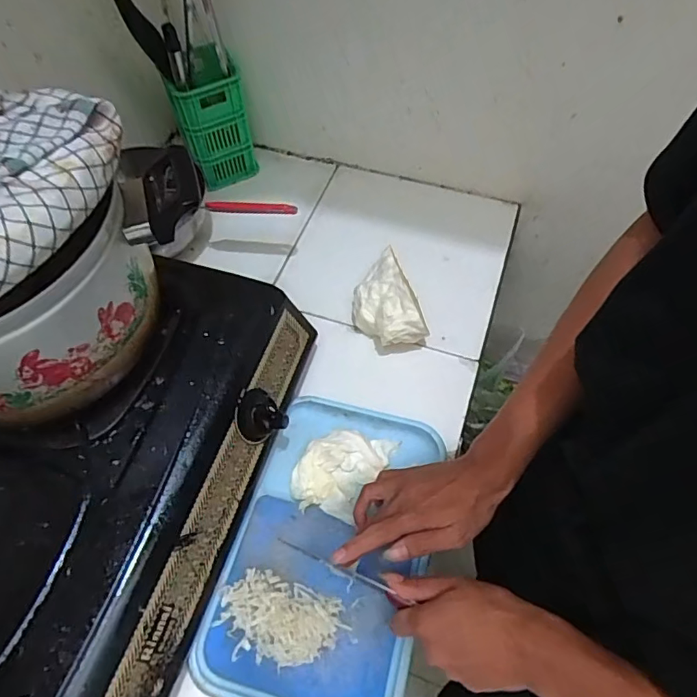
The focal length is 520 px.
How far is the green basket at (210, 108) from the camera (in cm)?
79.5
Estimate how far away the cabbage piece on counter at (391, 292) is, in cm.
67.1
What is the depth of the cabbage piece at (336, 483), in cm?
57.4
